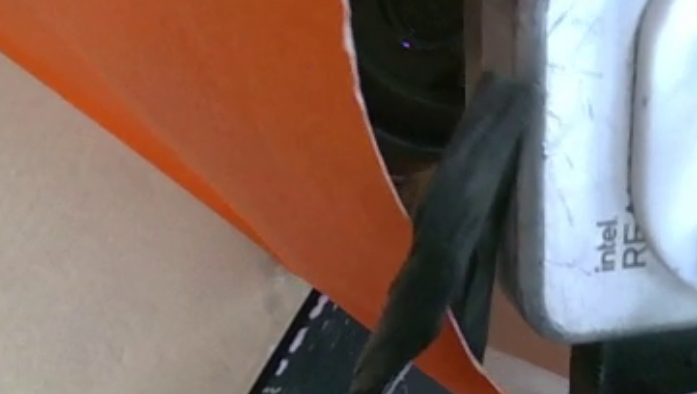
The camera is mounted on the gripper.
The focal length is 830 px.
please estimate depth for pixel (659,99)
A rough figure will do. Tell me briefly.
Estimated at 0.07 m.
Give me the range from the camera to pixel (99,288). A rough figure will do. Tell me briefly.
Somewhere near 0.34 m.
How far does pixel (26,107) lie from the point of view of this shot? A rough figure will do. Tell me briefly.
Estimated at 0.31 m.
how far apart pixel (659,99) and pixel (99,288)
A rough figure will do. Answer in a sentence.
I'd say 0.29 m.
How far is pixel (26,107) to pixel (298,379)? A rough figure will do. Tell me briefly.
roughly 0.17 m
Is pixel (298,379) further back in the scene than pixel (626,205)? Answer yes or no.
Yes
Pixel (595,174) is how far from pixel (506,180)? A rough figure will do. Answer in a sentence.
My estimate is 0.01 m.
So how far away from us is pixel (595,174) in this picture? A rough figure will do. Tell me briefly.
Estimated at 0.08 m.
